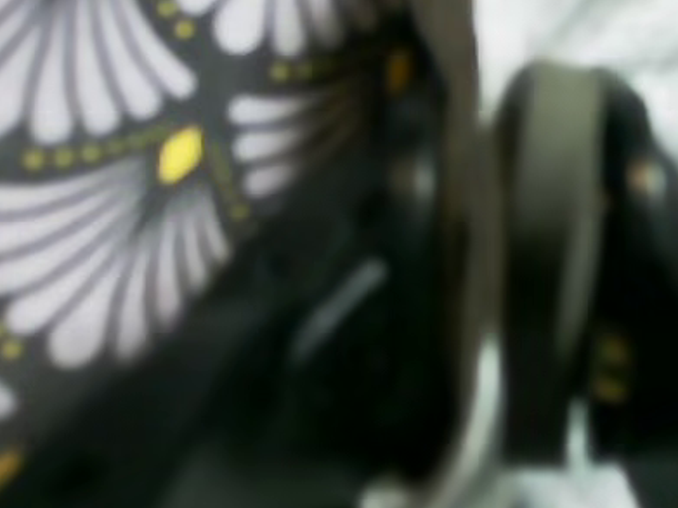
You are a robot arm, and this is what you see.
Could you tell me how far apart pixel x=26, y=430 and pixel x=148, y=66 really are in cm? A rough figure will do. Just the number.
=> 4
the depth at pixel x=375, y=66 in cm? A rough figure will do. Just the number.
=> 11
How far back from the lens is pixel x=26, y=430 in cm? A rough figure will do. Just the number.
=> 11
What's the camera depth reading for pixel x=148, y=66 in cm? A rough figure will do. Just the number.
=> 11
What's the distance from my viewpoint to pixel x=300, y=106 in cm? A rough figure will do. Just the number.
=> 11
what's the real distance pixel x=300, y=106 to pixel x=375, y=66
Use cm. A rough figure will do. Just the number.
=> 1
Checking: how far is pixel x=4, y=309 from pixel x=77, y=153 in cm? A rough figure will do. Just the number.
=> 2
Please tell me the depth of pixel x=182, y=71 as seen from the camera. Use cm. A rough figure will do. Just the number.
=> 11
